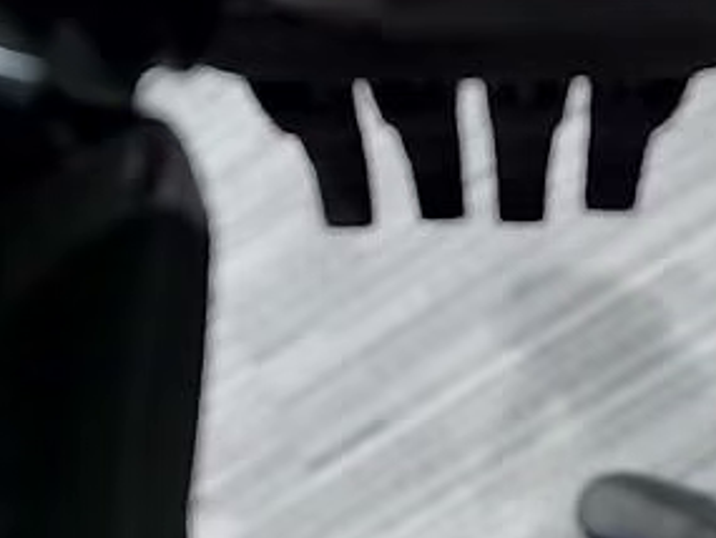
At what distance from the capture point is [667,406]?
1.790 ft

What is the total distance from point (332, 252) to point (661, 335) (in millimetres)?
289

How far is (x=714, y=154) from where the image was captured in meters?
0.549

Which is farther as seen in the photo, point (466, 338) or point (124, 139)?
point (466, 338)

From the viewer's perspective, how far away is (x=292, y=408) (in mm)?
674

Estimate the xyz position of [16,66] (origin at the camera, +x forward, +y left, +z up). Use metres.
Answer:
(0.068, 0.028, 0.017)

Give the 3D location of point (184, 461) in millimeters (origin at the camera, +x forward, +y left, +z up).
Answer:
(86, 18, -21)

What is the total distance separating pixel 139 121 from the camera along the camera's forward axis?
0.073 metres

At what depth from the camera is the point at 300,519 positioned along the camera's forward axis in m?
0.665

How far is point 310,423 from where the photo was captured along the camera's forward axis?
0.667 m

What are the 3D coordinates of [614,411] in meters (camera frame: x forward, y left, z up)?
(0.560, -0.197, -0.111)

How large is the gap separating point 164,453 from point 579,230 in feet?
1.753

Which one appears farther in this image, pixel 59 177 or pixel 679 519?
pixel 679 519

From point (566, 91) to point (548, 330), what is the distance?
492 millimetres

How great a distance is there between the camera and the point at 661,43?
0.241 ft

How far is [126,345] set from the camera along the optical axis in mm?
74

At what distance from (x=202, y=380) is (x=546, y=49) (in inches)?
2.02

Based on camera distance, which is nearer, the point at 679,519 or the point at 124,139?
the point at 124,139

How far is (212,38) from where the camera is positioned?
0.239ft

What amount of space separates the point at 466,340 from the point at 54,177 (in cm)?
57.0

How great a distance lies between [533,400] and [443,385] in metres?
0.077
